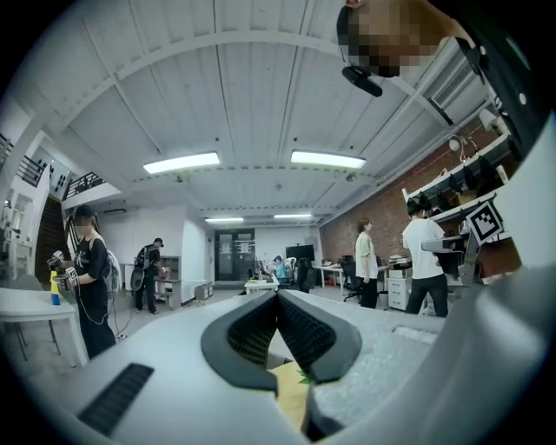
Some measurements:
distance from camera to pixel (313, 169), in meters? Digits only. Answer: 2.62
Tell me which of pixel (214, 172) and pixel (306, 109) is more distant from the lens. Answer: pixel (214, 172)
At what distance from the camera does pixel (282, 213) appear, in meters? Digits only. Answer: 4.68
Which lies at a shorter distance from the camera: pixel (311, 243) or pixel (388, 205)? Answer: pixel (388, 205)
Range to pixel (202, 137), in meters? Digits only. Answer: 1.62
